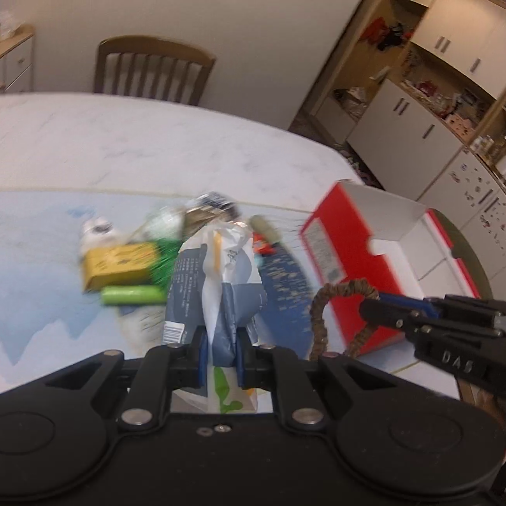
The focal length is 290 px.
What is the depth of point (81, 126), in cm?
40.8
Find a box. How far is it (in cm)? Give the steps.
Pixel: (127, 264)
Edges: (118, 246), (123, 284)
Span in the image = √((123 - 118)² + (284 - 246)²) = 38 px
Real span ≈ 3.7 cm
Depth = focal length × real span / span in the image = 290 × 3.7 / 38 = 28.2 cm
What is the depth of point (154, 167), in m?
0.403
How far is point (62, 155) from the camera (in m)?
0.360
